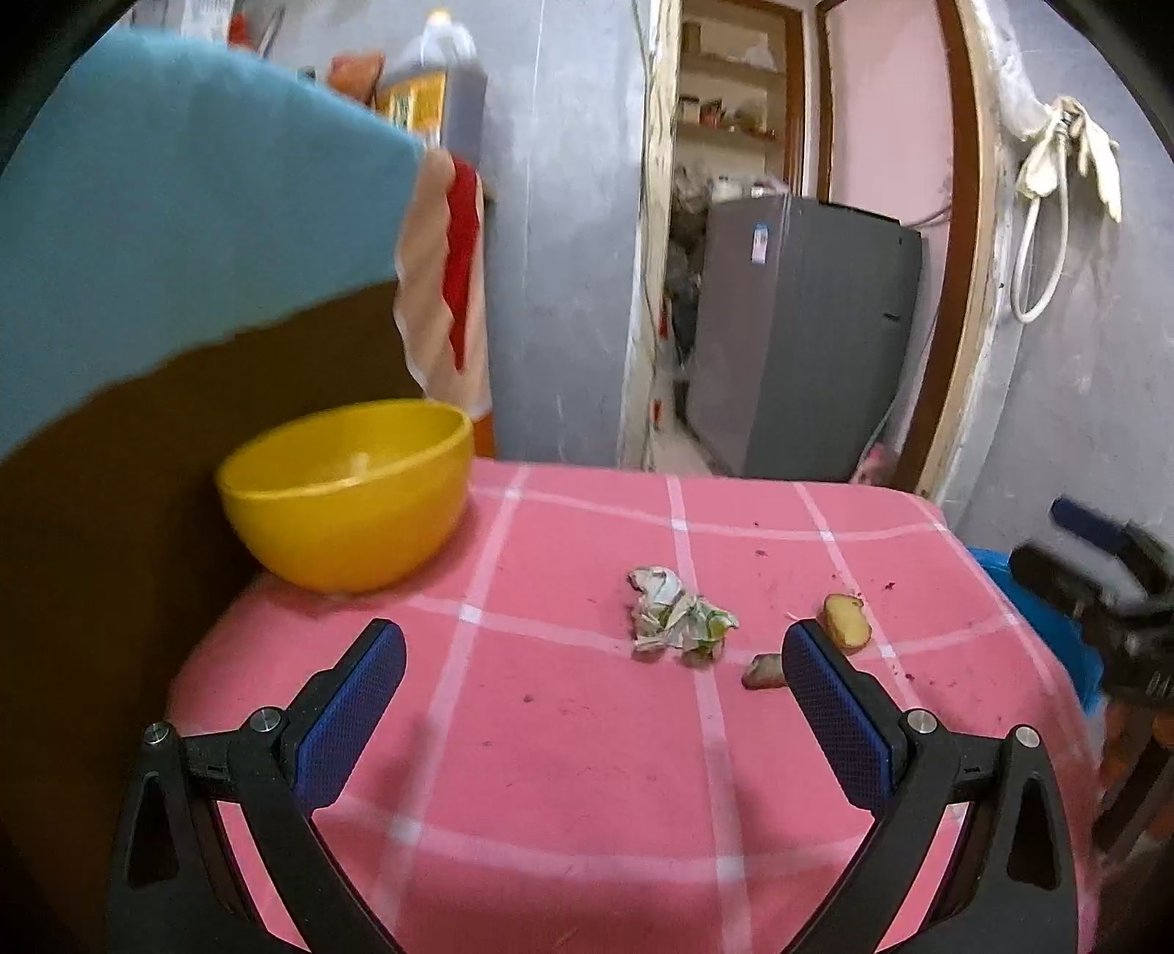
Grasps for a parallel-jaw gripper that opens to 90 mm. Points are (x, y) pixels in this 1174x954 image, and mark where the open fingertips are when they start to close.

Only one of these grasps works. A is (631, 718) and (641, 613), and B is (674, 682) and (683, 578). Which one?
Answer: B

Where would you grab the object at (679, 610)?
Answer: [[660, 693], [688, 573]]

